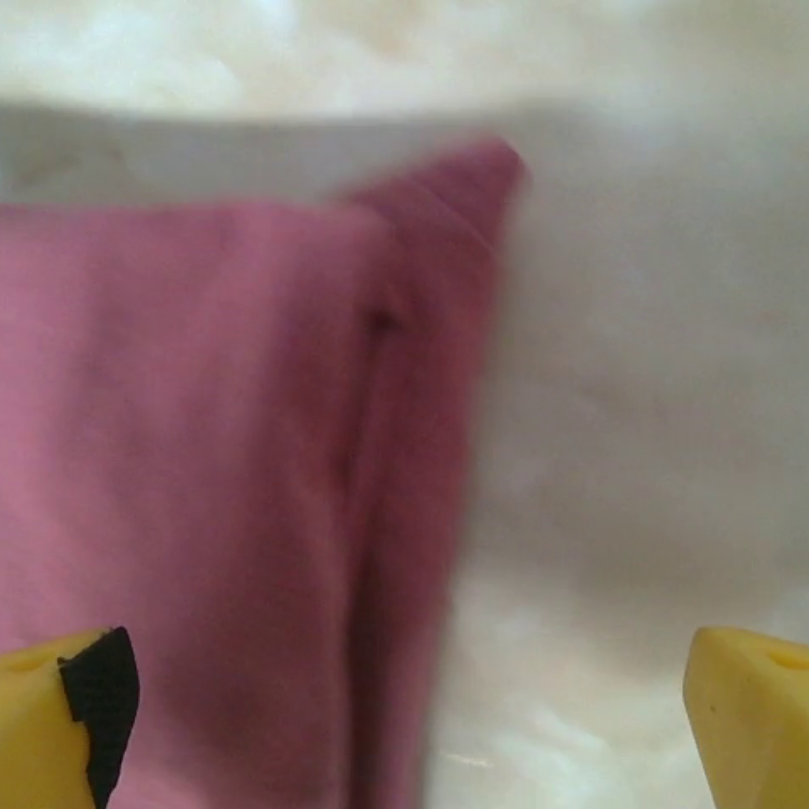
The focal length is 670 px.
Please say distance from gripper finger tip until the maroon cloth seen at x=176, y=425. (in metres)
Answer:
0.065 m.
